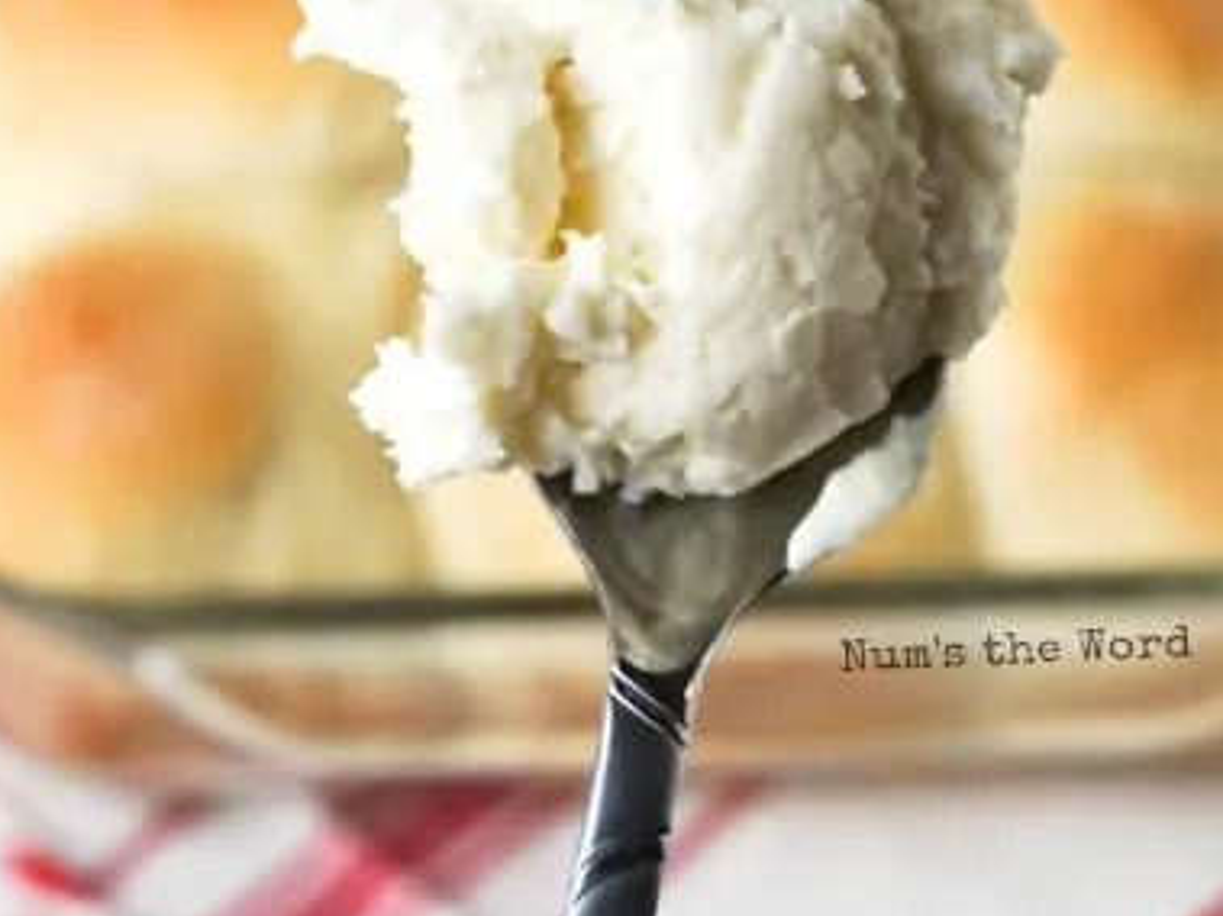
How far back from the lens is the dinner roll @ column 537, row 549? Use m.
Answer: Roughly 0.519 m from the viewpoint.
Distance of the golden brown roll top @ column 1214, row 388 from the lens? Use m.
Answer: Approximately 0.515 m.
What would a ruler say the dinner roll @ column 537, row 549 is, lengthwise? Use m.
Answer: It measures roughly 0.066 m.
Calculate the distance from the dinner roll @ column 537, row 549 to the golden brown roll top @ column 1214, row 388. Use m.
Answer: I get 0.084 m.
